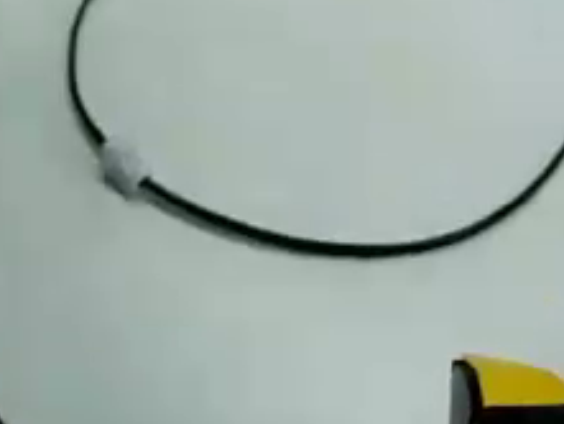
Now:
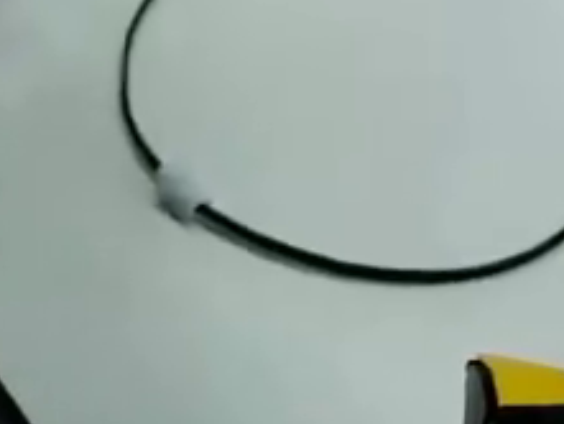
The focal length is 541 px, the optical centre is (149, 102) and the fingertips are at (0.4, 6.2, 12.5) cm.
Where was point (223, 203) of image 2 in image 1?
[166, 177]
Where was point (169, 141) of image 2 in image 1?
[115, 118]
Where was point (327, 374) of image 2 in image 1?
[271, 345]
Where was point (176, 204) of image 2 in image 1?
[120, 179]
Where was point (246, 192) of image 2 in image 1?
[190, 167]
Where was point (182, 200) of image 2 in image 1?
[126, 175]
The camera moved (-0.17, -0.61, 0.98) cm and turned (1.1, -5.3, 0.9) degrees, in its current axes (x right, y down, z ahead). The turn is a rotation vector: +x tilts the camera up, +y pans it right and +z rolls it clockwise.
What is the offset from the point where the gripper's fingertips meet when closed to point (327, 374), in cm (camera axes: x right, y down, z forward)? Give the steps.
In image 1: (271, 345)
Lens distortion: too large to triangulate
Estimated depth ≈ 21.3 cm
Right of the camera ≈ 8.1 cm
Down from the camera ≈ 12.3 cm
From the fingertips = (right, down, depth) - fingertips = (8.1, 12.3, 21.3) - (0.4, 6.2, 12.5) = (7.7, 6.1, 8.8) cm
Between the fingers? no
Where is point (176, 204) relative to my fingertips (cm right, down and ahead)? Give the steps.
In image 1: (120, 179)
Lens distortion: small
With the camera's turn undone = (120, 179) rotated by (-1.1, 5.3, -0.9) degrees = (171, 190)
Shift in y = 190 - 204 = -14 px
Pixels from centre = 190 - 102 = 88 px
Depth = (focal length × move down - pixels from centre × move ahead) / shift = (541 × (-0.61) - 88 × 0.98) / (-14) = (-330.01 - 86.24) / (-14) = -416.25 / (-14) = 29.7 cm
Right of the camera = (x - centre x) × depth / focal length = (176 - 149) × 29.7 / 541 = 1.5 cm
Down from the camera = (y - centre y) × depth / focal length = (204 - 102) × 29.7 / 541 = 5.6 cm
From the fingertips = (right, down, depth) - fingertips = (1.5, 5.6, 29.7) - (0.4, 6.2, 12.5) = (1.1, -0.6, 17.2) cm
Between the fingers? no
